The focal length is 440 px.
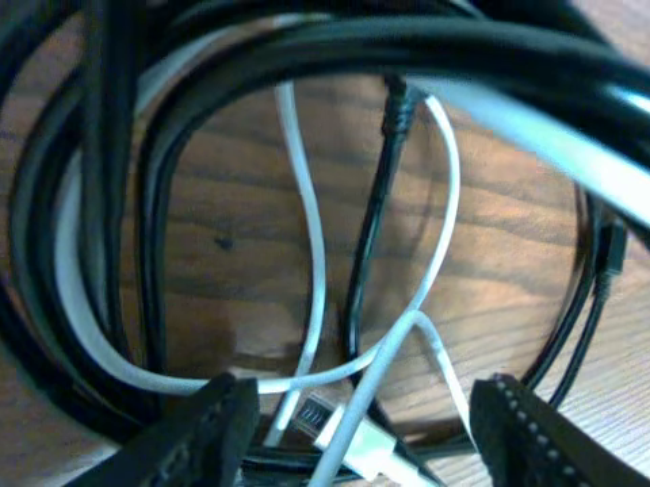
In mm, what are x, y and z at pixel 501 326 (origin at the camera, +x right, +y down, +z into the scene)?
(64, 30, 154)

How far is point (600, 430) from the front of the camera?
0.194 metres

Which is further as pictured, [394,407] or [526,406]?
[394,407]

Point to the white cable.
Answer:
(313,232)

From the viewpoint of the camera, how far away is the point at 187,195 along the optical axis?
9.9 cm

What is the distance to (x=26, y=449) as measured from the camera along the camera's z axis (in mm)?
89

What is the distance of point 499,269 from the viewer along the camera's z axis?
150mm

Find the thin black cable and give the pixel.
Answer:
(366,250)

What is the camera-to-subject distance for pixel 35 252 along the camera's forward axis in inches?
3.34

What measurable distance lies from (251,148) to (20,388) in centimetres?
6.6

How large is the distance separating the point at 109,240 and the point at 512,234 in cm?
12.6

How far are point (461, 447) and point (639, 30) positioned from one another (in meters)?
0.196

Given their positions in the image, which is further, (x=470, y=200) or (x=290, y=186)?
(x=470, y=200)

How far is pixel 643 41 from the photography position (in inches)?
7.35

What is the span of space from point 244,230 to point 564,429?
76mm

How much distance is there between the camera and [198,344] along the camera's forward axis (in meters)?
0.103

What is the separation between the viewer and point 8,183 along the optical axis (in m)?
0.085

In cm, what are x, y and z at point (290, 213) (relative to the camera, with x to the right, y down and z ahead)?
(-0.8, -0.8, 11.1)
